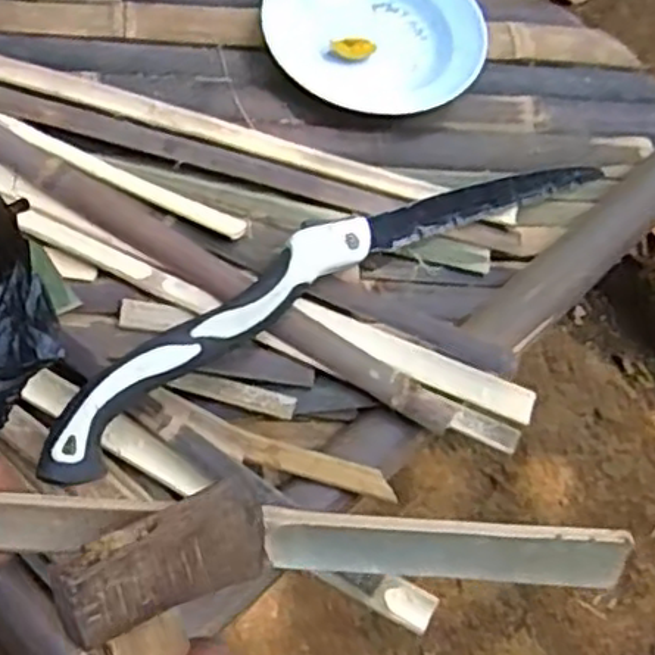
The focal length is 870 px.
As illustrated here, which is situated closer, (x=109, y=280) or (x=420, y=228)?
(x=109, y=280)

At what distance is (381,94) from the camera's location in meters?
0.890

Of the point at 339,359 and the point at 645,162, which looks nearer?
the point at 339,359

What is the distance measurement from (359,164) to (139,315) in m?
0.277

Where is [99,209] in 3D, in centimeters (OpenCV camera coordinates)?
(-19.4, -10.0, 71.9)

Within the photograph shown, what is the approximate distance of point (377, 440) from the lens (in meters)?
0.718

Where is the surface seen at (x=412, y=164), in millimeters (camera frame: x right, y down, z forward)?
(80, -159, 872)

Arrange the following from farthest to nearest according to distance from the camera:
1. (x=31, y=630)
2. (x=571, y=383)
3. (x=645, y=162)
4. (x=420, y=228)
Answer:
(x=571, y=383) → (x=645, y=162) → (x=420, y=228) → (x=31, y=630)

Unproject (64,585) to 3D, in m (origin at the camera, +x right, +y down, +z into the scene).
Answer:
(-0.093, 0.091, 0.298)

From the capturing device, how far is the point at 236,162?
801 millimetres

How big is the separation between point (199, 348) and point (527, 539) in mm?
323

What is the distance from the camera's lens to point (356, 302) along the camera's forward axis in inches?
29.30

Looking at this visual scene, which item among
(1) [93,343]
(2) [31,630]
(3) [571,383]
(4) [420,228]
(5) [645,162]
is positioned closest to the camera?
(2) [31,630]

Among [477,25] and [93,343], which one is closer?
[93,343]

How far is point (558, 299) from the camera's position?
801 mm

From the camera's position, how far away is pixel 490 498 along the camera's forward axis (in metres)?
1.434

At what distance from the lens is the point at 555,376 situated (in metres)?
1.581

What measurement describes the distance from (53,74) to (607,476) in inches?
43.65

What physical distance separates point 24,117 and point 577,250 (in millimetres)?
524

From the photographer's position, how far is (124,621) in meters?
0.314

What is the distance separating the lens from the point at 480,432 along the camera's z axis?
711 mm

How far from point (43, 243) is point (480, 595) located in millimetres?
964

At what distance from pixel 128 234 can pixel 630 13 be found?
166.1 centimetres
